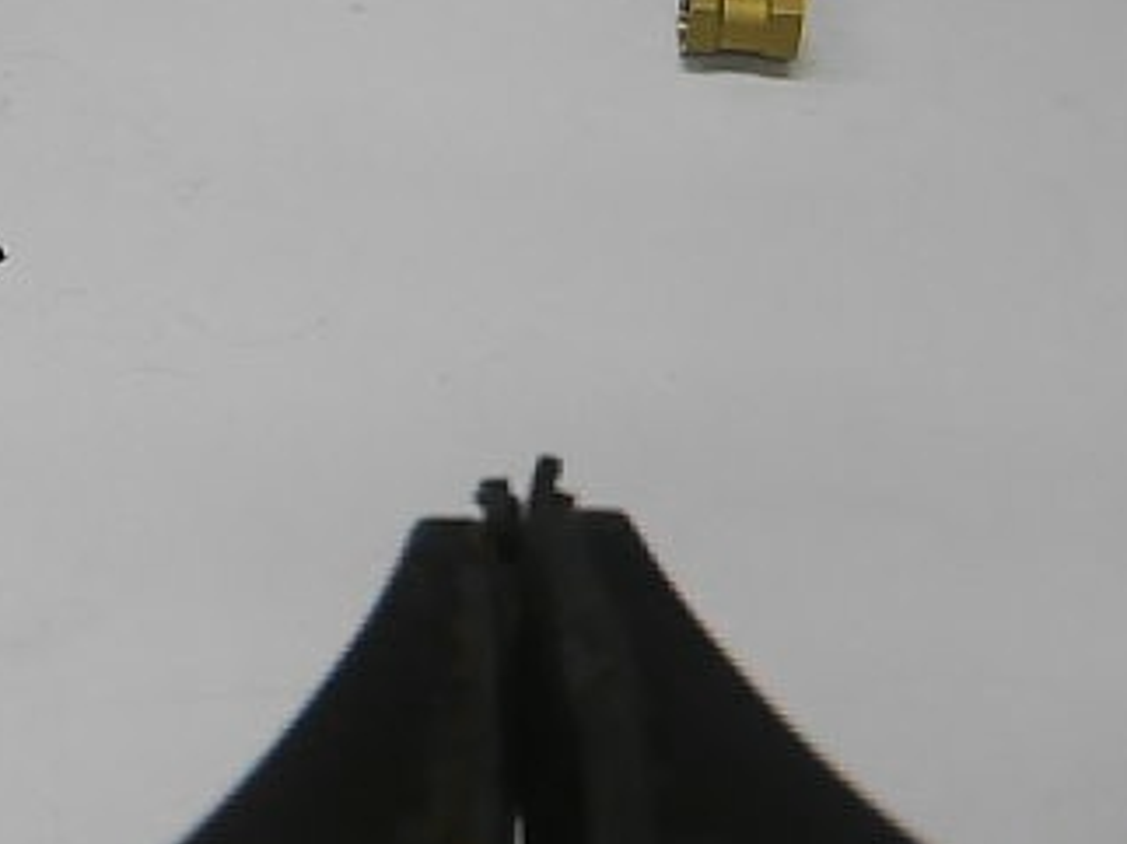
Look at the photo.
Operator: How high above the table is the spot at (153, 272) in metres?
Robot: 0.000 m
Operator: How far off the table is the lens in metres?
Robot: 0.329 m
